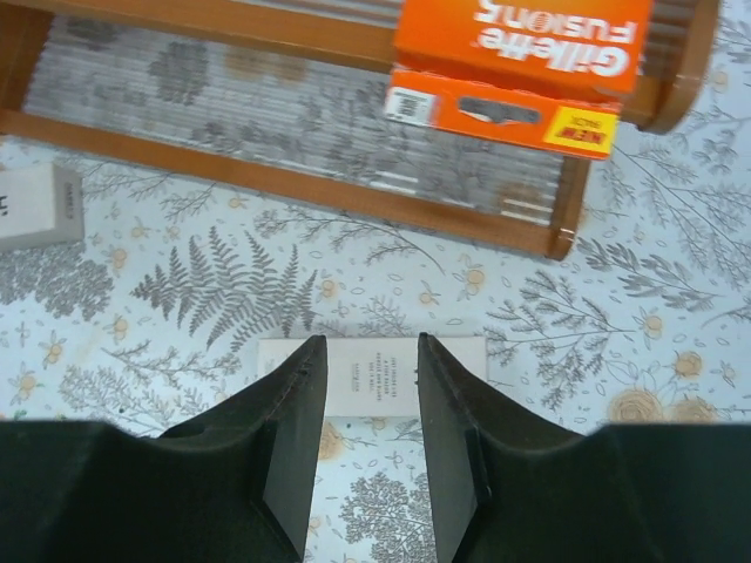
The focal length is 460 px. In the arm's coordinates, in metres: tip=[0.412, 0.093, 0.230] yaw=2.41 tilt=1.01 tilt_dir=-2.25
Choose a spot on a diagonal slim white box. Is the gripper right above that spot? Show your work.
Diagonal slim white box: pixel (371, 370)
Spot straight below the gripper: (396, 348)
Offset right in the picture: about -0.018 m
Offset up in the picture: about -0.016 m
Picture right, in the arm's axes = (cos(yaw), sin(yaw)) = (cos(2.41), sin(2.41)) = (-0.744, 0.668)
Picture up, in the arm's axes = (-sin(yaw), cos(yaw)) = (-0.668, -0.744)
Move = offset right * picture right + offset up * picture up = -0.018 * (-0.744, 0.668) + (-0.016) * (-0.668, -0.744) = (0.024, 0.000) m
Goal = tip + move = (0.412, 0.093) + (0.024, 0.000) = (0.436, 0.093) m
Length of the move = sqrt(0.024^2 + 0.000^2) = 0.024 m
Lined up (within 0.02 m)? 0.024 >= 0.02, so no
